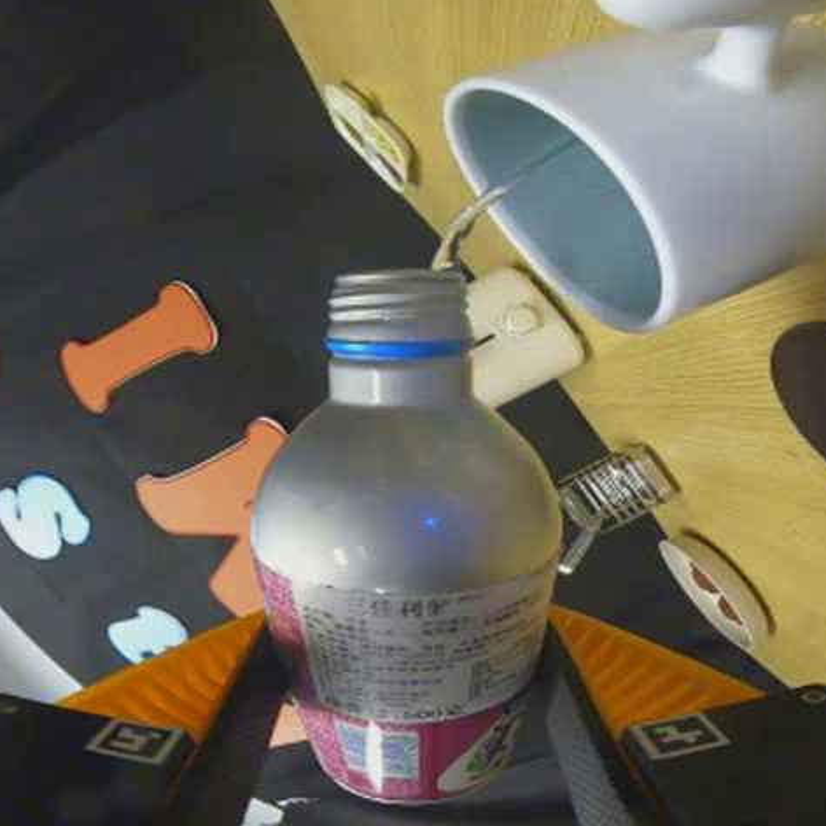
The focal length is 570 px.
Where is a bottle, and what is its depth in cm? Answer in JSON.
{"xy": [403, 508], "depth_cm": 9.5}
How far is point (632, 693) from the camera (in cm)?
9.1
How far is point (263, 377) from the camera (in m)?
0.753
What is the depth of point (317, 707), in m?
0.114
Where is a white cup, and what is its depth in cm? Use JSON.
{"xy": [714, 144], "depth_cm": 7.4}
